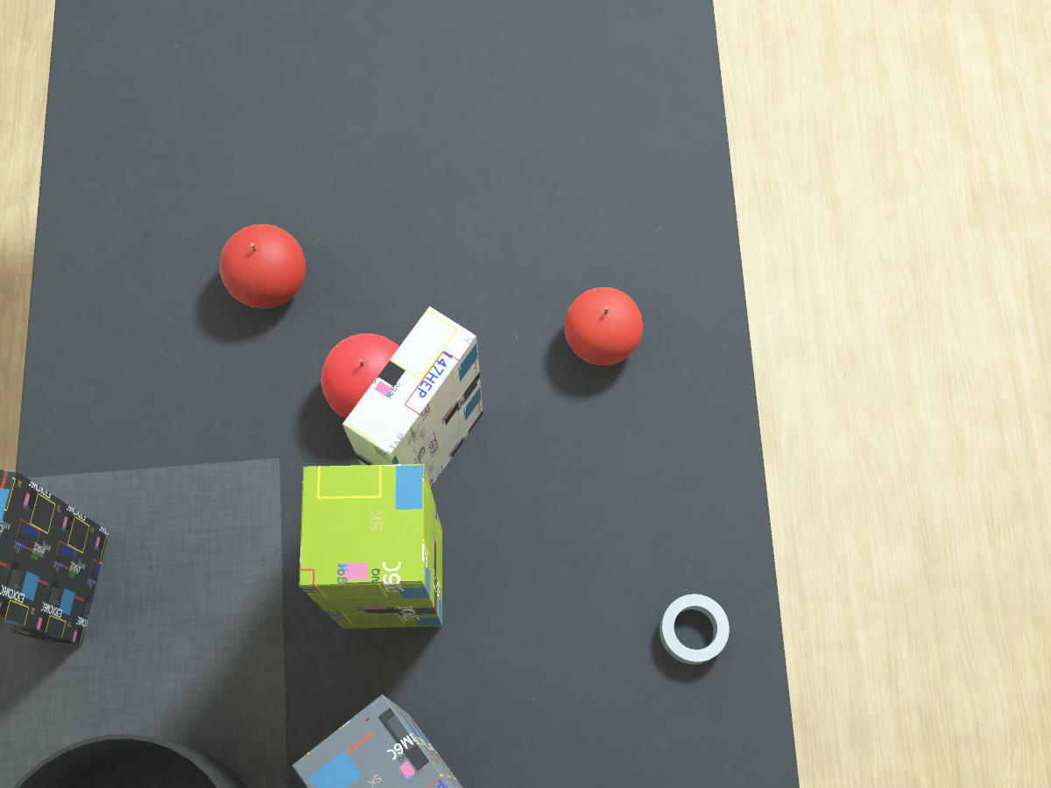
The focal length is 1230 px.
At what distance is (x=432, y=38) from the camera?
1.076 meters

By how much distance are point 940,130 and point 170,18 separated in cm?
111.0

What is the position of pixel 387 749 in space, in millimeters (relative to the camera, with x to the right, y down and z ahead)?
(-79, 204, 706)

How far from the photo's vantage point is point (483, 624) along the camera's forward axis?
3.015 feet

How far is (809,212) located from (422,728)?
1046 mm

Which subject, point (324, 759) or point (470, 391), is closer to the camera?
point (324, 759)

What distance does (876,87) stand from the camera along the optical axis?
1753 millimetres

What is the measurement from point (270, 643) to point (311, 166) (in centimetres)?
39.7

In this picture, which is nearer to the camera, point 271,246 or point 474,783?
point 474,783

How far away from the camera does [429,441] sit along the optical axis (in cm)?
85.7

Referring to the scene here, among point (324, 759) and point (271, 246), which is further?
point (271, 246)

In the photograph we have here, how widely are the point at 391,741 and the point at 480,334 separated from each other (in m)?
0.378

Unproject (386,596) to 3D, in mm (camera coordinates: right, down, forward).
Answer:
(-88, 128, 776)

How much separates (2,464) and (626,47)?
0.988 metres

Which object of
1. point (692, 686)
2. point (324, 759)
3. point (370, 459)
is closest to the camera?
point (324, 759)

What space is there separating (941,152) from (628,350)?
3.186 feet

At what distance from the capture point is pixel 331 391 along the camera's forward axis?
92.1 centimetres

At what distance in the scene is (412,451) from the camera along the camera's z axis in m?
0.829

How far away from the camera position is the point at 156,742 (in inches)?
31.45

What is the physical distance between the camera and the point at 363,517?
0.743 m

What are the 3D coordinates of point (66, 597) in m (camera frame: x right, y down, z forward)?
(-0.325, 0.144, 0.869)

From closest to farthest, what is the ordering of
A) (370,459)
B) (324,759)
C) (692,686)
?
(324,759) < (370,459) < (692,686)

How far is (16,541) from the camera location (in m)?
0.776
